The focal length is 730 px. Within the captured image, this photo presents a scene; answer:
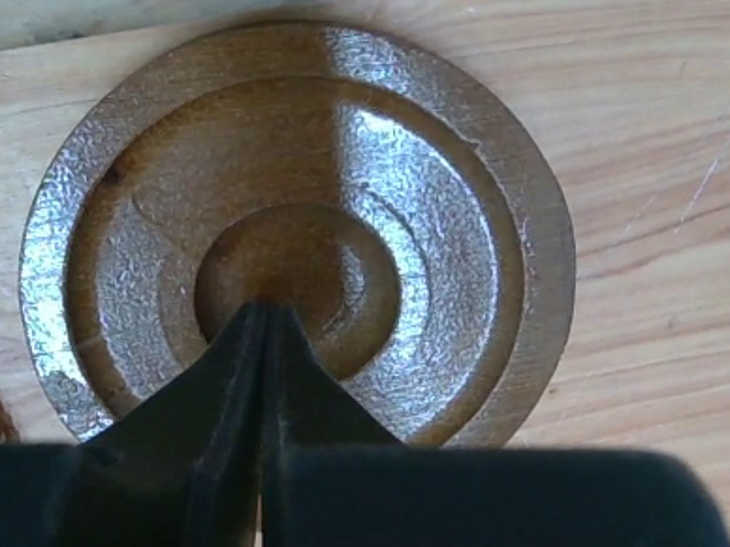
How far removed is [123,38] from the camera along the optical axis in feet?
0.429

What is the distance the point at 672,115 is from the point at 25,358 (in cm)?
14.3

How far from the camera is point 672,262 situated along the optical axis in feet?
0.534

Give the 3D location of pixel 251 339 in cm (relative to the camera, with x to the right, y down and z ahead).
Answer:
(-1.9, 1.1, 12.1)

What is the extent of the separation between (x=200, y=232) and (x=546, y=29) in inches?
3.05

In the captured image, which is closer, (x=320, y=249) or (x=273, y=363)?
(x=273, y=363)

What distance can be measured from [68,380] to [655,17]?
0.138 m

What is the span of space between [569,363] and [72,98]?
12.0cm

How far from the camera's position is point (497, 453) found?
0.115ft

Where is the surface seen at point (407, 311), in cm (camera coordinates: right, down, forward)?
(0.8, 0.8, 15.3)

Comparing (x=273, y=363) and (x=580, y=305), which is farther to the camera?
(x=580, y=305)

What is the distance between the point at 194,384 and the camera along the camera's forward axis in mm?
99

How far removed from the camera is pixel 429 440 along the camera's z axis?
16.3cm

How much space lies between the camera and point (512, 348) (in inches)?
6.24

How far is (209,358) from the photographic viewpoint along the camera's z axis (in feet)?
0.362

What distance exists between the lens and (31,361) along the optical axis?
0.500 feet

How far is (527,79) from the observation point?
14.4 cm

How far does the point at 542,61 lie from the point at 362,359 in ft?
0.229

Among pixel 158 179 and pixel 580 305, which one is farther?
pixel 580 305

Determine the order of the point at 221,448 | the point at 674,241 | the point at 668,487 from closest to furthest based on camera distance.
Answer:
the point at 668,487, the point at 221,448, the point at 674,241

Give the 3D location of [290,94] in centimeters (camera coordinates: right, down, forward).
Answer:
(-1.4, -3.3, 13.5)

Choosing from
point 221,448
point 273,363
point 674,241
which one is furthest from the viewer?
point 674,241

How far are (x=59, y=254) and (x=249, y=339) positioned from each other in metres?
0.047
